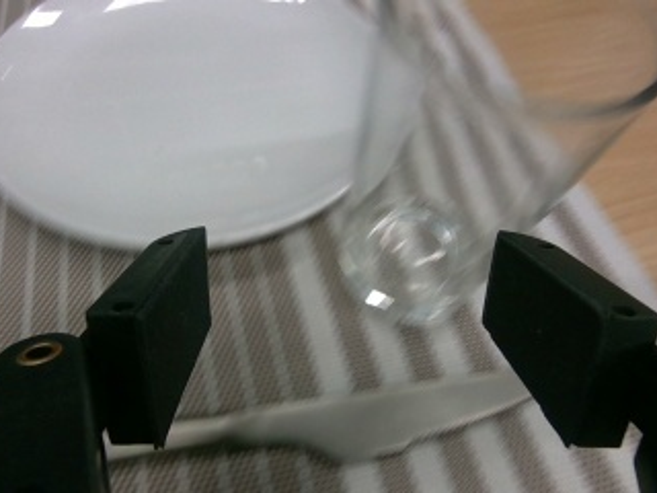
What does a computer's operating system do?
It manages the computer's hardware and lets other programs run.
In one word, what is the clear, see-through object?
Glass
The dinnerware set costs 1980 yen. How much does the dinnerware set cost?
1980 yen
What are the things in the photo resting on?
A striped cloth or placemat
Identify whichever of the point at x=555, y=378 and the plate at x=171, y=114 lies farther from the camera. Answer in a sentence.
It's the plate at x=171, y=114.
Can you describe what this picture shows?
A robot gripper's dark jaws are held over a table setting with a white plate, a clear glass and a knife on striped fabric.
